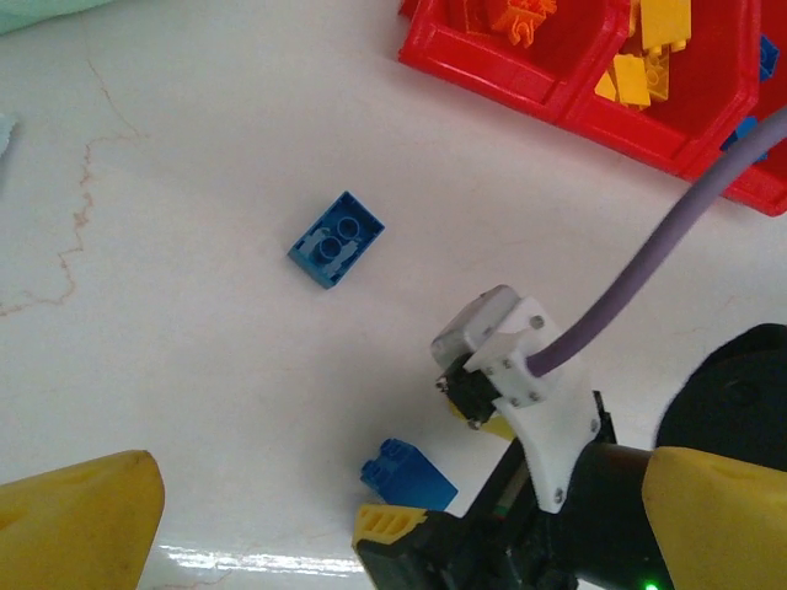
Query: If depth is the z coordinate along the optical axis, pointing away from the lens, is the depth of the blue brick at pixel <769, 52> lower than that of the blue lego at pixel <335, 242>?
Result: no
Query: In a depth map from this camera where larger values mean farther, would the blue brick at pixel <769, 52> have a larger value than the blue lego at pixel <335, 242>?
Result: yes
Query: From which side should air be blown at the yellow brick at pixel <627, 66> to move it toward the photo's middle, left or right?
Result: right
